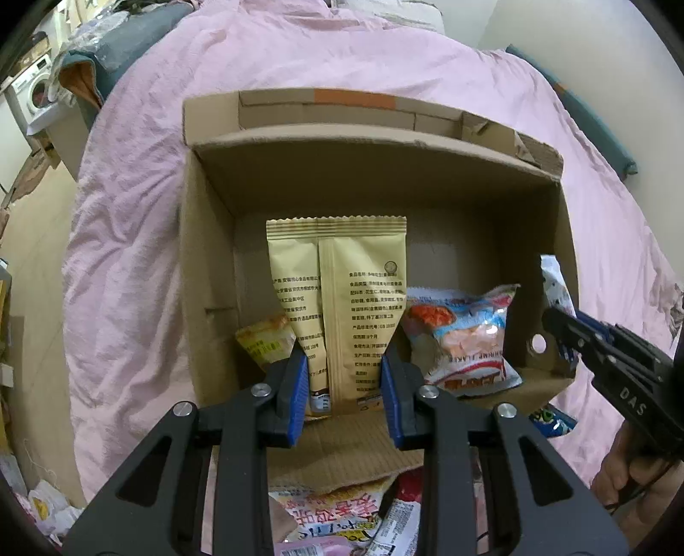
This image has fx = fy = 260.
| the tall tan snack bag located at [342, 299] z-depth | 10.3 centimetres |
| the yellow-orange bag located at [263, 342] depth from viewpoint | 15.9 centimetres |
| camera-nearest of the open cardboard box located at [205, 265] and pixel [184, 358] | The open cardboard box located at [205, 265] |
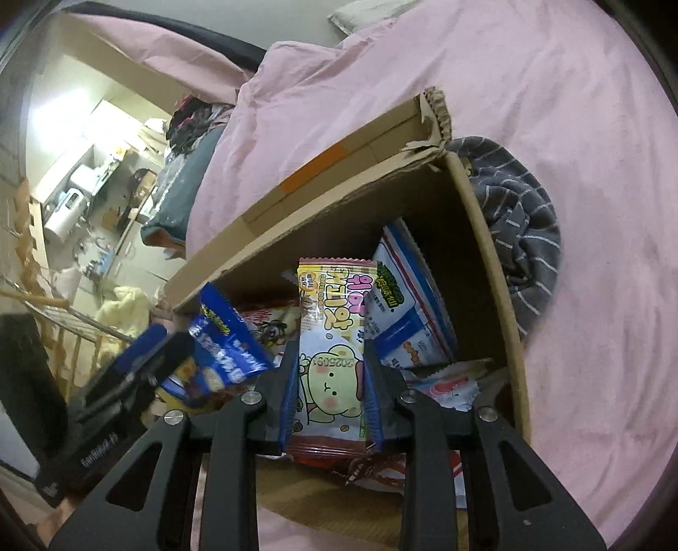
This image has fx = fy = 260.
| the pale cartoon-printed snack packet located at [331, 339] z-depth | 10.9 centimetres |
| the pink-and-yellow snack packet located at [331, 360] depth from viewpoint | 10.6 centimetres |
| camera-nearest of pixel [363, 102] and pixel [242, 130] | Pixel [363, 102] |
